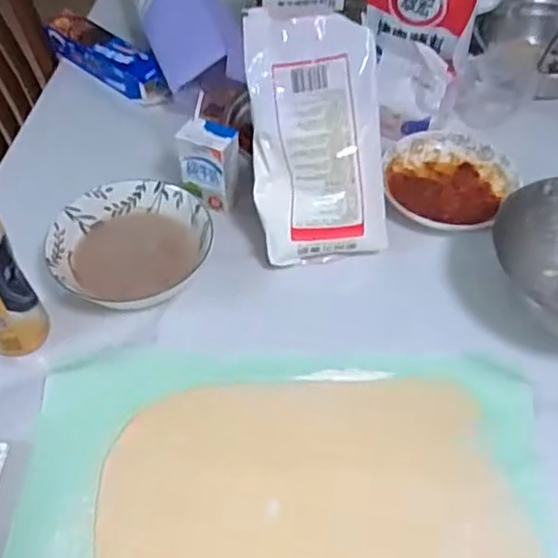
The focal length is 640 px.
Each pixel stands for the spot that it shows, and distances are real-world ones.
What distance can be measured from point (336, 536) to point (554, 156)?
0.56m

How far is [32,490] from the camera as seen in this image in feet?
1.89

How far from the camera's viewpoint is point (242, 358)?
0.70 meters

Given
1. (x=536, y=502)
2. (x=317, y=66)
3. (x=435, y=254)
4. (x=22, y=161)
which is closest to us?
(x=536, y=502)

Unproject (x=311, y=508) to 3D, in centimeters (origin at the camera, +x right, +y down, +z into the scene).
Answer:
(2.8, 20.4, 56.5)

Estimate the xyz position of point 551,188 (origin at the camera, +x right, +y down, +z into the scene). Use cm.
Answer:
(29.6, -9.8, 69.6)

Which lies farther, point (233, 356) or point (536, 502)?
point (233, 356)

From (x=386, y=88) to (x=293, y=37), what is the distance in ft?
0.67

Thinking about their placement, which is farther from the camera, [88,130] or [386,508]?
[88,130]

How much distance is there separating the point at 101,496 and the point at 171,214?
327mm

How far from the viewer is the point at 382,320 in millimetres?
718

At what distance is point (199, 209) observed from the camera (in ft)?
2.41

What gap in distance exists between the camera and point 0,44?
1.03m

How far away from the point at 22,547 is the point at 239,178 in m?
0.45

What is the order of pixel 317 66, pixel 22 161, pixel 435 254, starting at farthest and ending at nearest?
pixel 22 161 > pixel 435 254 > pixel 317 66

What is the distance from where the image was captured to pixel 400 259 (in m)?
0.74

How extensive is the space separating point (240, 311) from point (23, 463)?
0.27 meters

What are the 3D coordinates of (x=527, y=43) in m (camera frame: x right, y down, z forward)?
(0.359, -0.340, 0.927)

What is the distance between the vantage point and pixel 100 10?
3.616 ft

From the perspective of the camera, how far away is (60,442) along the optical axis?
1.992 ft

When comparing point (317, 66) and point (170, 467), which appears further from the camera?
point (317, 66)

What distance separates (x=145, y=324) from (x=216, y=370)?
3.63 inches

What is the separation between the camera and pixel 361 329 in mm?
716
